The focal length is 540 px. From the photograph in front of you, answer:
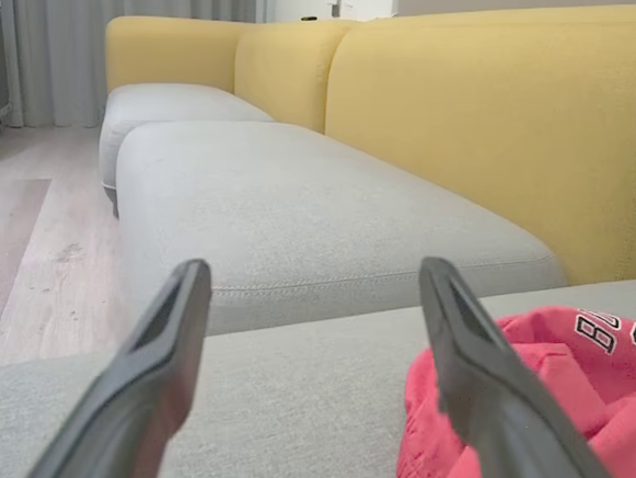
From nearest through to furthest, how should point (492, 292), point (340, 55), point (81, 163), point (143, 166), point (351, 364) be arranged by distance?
point (351, 364), point (492, 292), point (143, 166), point (340, 55), point (81, 163)

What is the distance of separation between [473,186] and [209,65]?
1980 millimetres

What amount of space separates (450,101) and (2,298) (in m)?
1.060

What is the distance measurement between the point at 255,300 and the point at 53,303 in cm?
79.9

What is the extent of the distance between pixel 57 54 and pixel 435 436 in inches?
137.16

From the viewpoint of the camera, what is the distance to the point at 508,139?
0.911 metres

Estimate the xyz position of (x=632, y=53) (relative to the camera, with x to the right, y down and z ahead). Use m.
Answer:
(0.422, -0.249, 0.712)

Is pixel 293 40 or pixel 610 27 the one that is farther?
pixel 293 40

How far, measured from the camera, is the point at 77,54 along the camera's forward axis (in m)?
3.145

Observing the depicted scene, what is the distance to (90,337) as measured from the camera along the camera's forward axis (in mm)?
1064

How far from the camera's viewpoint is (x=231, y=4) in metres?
3.392

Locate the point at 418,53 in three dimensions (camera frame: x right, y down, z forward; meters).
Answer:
(0.222, -0.410, 1.179)

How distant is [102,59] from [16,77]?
49.4 cm

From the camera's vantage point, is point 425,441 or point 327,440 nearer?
point 425,441

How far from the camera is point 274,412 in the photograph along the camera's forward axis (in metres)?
0.311

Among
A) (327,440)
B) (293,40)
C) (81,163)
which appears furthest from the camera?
(81,163)

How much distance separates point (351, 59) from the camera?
149.7cm

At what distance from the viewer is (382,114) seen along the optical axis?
4.348ft

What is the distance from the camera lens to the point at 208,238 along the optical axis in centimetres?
65.6

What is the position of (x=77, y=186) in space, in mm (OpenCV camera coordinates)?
(-921, -199, 2029)

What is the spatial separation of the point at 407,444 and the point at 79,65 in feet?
11.344

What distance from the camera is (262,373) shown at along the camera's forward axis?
13.94 inches

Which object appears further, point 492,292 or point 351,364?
point 492,292
